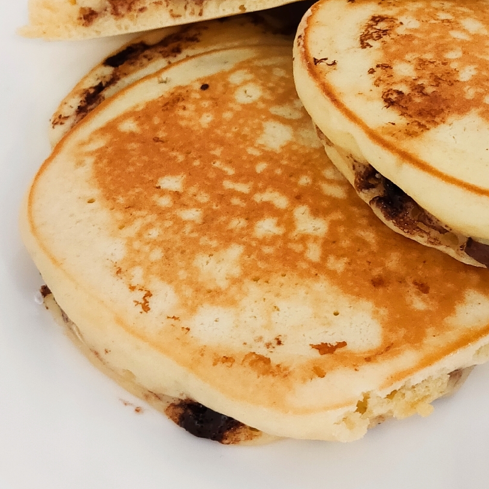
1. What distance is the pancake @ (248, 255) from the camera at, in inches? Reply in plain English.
The distance from the camera to the pancake @ (248, 255) is 9.7 inches.
